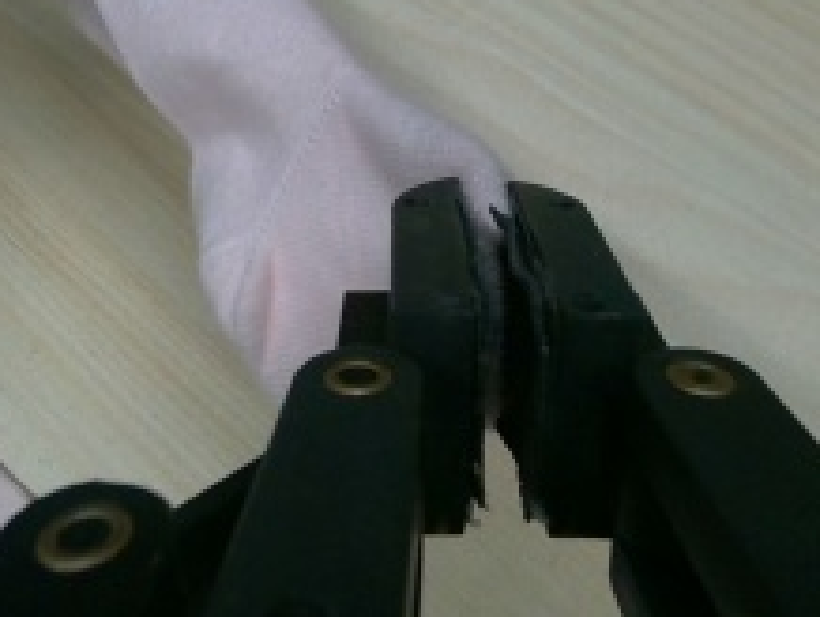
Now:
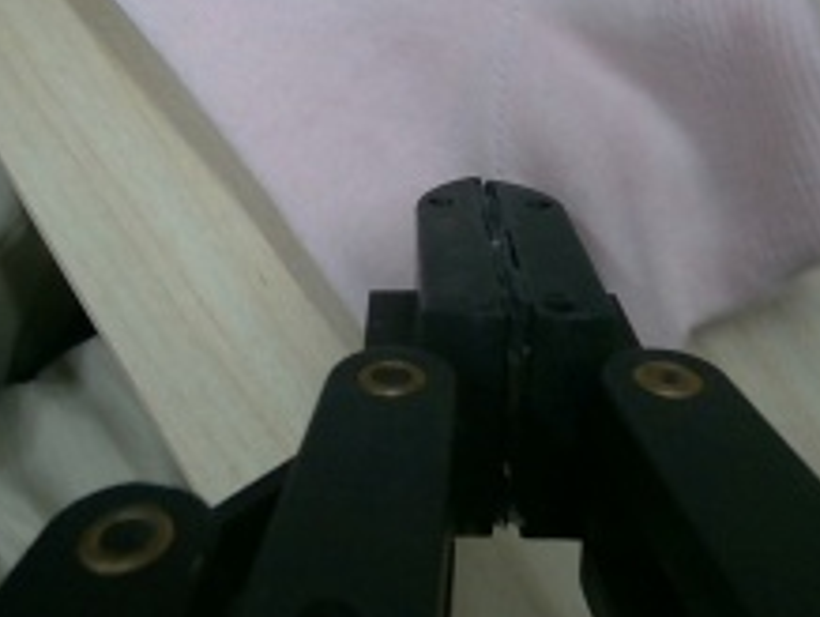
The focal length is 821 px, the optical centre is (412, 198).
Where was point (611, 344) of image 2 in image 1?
on the gripper
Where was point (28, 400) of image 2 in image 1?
out of view
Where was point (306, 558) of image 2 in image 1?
on the gripper
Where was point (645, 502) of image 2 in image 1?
on the gripper
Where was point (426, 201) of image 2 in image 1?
on the gripper
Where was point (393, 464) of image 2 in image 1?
on the gripper
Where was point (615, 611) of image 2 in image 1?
on the gripper
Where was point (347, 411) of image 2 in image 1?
on the gripper
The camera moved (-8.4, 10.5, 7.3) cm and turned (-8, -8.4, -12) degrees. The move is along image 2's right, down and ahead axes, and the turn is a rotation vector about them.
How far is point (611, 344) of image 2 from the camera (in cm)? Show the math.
Match in image 1: it moves with the camera, so can't triangulate
Depth by eye ≈ 7.4 cm
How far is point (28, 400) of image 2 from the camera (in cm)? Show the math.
Match in image 1: out of view, so can't triangulate
Depth by eye ≈ 22.1 cm
